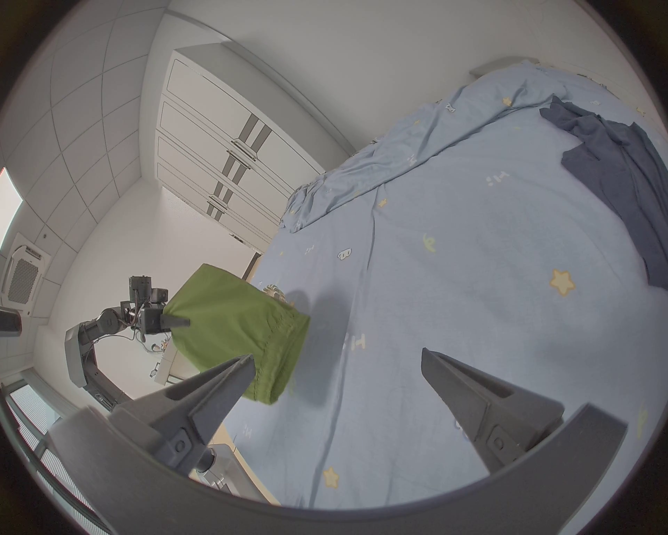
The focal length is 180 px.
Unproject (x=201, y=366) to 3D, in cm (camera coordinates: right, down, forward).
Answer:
(-24.0, 17.9, 25.7)

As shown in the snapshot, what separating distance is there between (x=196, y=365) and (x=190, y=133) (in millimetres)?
1774

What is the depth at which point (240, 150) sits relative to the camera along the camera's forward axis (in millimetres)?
1142

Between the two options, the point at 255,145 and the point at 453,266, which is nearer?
the point at 453,266

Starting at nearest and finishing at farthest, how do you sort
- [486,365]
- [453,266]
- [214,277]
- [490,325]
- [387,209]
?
[486,365]
[490,325]
[453,266]
[214,277]
[387,209]

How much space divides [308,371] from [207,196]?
2115 millimetres

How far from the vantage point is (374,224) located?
0.475m

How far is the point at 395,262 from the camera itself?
13.93 inches

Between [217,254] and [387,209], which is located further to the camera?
[217,254]

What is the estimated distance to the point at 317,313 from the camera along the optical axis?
0.443m

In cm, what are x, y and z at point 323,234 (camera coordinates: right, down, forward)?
(-3.7, -12.3, 67.3)

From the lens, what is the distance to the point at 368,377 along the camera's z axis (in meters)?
0.260

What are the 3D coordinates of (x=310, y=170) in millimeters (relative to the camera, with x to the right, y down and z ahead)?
(-163, -704, 1212)

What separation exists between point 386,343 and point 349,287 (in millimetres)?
166

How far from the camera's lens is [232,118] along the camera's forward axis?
0.922 metres

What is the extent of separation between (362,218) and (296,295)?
0.316 m

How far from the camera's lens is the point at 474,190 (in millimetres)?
292

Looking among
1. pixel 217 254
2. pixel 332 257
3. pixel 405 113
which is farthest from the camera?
pixel 217 254

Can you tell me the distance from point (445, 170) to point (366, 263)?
319 millimetres

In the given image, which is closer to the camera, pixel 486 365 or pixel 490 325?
pixel 486 365

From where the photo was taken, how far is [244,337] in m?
0.285

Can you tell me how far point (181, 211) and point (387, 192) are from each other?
3658 millimetres

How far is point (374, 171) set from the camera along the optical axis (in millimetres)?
602
